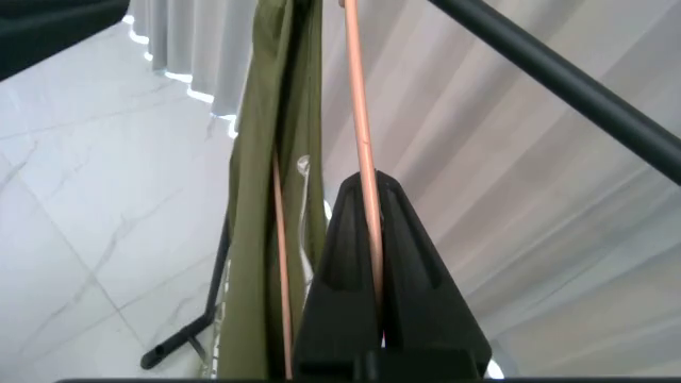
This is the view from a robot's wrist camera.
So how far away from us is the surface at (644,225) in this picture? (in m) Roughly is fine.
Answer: 0.83 m from the camera.
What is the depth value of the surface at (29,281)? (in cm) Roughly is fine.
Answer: 99 cm.
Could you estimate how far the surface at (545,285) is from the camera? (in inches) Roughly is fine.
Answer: Roughly 40 in.
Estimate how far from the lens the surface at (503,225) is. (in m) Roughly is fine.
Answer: Roughly 1.12 m from the viewpoint.
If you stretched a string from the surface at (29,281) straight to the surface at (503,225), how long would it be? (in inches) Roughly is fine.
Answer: They're about 57 in apart.
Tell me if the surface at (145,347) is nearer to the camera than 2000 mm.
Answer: yes
